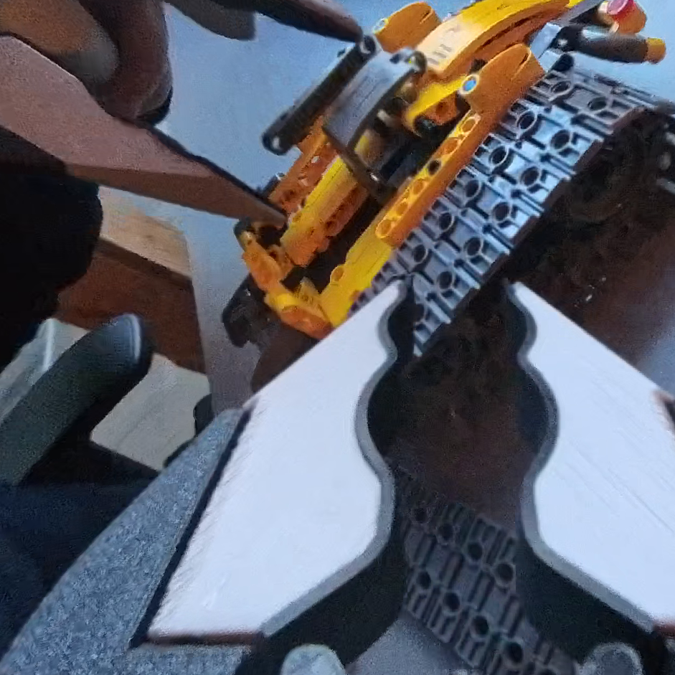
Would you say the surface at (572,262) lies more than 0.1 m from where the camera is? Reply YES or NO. YES
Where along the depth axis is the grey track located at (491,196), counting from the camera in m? 0.15 m
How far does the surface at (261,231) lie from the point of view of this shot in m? 0.21 m
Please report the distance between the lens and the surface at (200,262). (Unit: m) 0.38 m
